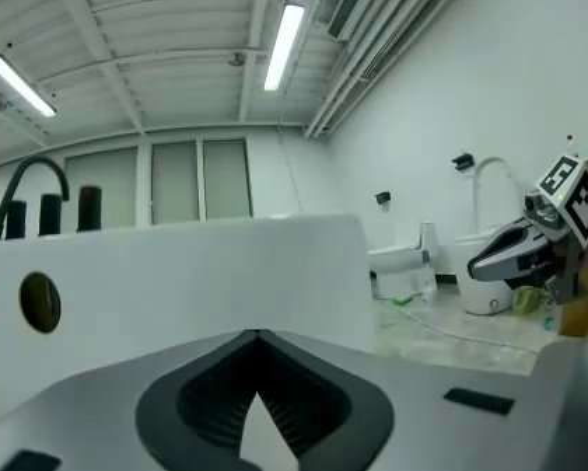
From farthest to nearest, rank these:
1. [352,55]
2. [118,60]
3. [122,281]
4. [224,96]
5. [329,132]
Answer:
[329,132]
[224,96]
[352,55]
[118,60]
[122,281]

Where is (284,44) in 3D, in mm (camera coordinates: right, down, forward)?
(-10, -1981, 1743)

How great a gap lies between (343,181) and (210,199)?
2287mm

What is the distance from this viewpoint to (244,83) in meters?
2.362

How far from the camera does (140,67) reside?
5.726 ft

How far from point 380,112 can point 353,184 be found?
117.0 centimetres

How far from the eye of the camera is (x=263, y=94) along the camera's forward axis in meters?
2.883

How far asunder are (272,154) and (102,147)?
3.092 m

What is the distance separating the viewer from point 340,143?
139.55 inches

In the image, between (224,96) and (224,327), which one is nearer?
(224,327)

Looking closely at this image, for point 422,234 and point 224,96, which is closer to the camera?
point 422,234

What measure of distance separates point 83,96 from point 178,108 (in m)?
1.485

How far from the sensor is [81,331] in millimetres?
215

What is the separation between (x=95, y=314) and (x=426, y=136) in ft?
9.051

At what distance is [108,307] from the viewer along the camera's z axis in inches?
9.32

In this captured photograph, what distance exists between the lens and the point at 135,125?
98.76 inches

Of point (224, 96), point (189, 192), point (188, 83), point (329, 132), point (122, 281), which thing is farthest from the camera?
point (329, 132)

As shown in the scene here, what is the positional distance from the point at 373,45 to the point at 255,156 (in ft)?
7.788

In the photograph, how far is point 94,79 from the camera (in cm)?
155.6

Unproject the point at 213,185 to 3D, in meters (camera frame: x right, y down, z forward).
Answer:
(-1.324, -0.833, 3.283)

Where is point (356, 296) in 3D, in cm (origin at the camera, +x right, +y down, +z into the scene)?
(10.9, 10.5, 36.5)

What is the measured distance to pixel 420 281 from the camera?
184.3 cm

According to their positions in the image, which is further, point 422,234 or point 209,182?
point 209,182
